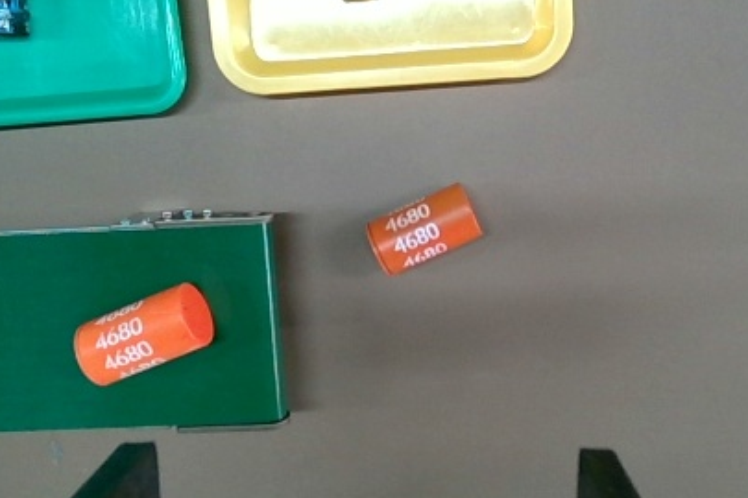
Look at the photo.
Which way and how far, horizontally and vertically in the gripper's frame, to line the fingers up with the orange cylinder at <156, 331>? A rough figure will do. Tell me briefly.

Move 17 cm left and 7 cm down.

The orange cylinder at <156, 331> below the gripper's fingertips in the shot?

No.

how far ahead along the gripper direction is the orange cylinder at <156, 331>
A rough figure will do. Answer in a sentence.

Along where the gripper points, the separation between its tips and the orange cylinder at <156, 331> is 33 cm.

